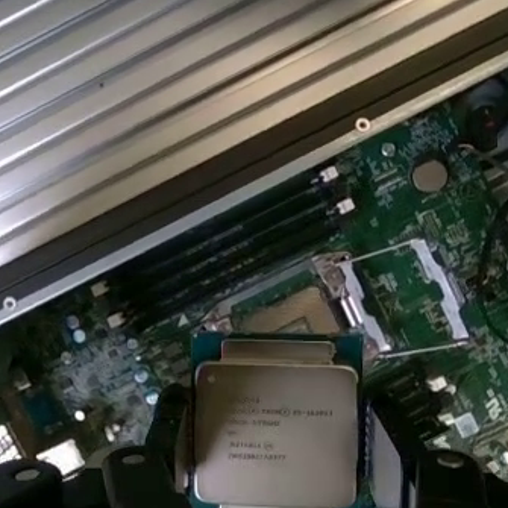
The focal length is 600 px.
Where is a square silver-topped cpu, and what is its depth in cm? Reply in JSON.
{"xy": [276, 425], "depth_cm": 14.0}
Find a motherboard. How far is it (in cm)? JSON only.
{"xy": [363, 246], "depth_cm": 35.4}
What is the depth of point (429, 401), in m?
0.346
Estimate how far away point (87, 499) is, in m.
0.100
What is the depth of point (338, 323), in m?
0.351
